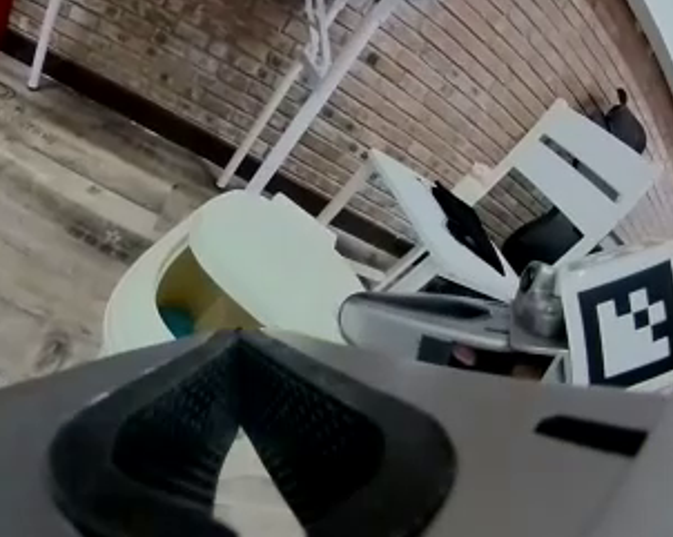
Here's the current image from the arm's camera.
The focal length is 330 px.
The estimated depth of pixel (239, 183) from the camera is 112.9 cm.
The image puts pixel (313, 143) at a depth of 112.8 cm.
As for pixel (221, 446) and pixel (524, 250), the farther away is pixel (524, 250).
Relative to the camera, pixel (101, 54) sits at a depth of 73.4 cm.
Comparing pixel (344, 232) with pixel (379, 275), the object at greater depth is pixel (344, 232).
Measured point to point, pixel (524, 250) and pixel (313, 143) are 91.7 cm apart.
